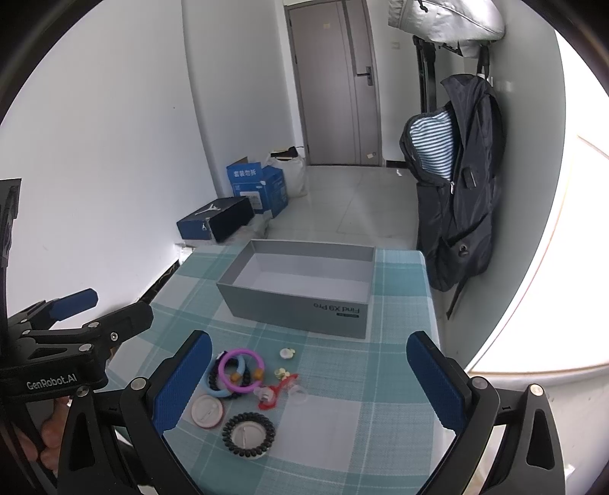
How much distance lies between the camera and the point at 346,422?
0.604ft

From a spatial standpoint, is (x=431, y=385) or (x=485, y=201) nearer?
(x=431, y=385)

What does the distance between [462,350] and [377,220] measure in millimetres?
980

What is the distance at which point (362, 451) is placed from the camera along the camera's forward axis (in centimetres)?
15.8

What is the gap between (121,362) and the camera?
0.806ft

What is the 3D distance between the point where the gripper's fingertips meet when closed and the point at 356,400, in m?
0.129

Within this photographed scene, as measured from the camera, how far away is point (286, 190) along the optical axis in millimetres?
1628

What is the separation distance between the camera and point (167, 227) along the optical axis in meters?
1.031

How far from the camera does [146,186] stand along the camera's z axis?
86.8 centimetres

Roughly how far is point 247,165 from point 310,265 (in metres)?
1.208

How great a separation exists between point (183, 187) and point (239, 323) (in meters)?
1.097

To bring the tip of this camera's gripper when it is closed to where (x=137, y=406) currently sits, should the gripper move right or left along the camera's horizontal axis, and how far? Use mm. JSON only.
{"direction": "left", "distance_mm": 56}

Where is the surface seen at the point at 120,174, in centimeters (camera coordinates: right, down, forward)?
(-83.9, -39.5, 71.8)

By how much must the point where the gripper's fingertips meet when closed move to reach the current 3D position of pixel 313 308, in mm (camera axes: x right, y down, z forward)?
(1, 11, 116)

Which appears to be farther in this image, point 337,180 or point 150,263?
point 337,180

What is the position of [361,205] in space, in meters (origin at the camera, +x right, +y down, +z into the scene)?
(0.335, -0.393, 1.512)

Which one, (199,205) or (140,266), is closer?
(140,266)

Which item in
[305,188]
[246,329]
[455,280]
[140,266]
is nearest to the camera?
[246,329]

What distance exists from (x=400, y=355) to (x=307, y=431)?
0.415 ft

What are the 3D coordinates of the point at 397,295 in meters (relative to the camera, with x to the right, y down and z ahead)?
(0.116, 0.042, 0.299)

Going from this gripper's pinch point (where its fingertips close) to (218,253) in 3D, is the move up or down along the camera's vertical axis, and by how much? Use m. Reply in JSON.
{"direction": "up", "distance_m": 0.058}

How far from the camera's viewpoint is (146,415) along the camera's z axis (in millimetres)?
47

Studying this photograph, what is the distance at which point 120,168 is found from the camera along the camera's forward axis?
0.713 metres

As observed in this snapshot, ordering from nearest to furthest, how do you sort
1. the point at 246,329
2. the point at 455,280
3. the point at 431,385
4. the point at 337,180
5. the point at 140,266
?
the point at 431,385
the point at 246,329
the point at 455,280
the point at 140,266
the point at 337,180

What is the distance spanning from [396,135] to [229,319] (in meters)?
2.363

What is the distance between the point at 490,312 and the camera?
366 millimetres

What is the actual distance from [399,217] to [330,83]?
165.5 centimetres
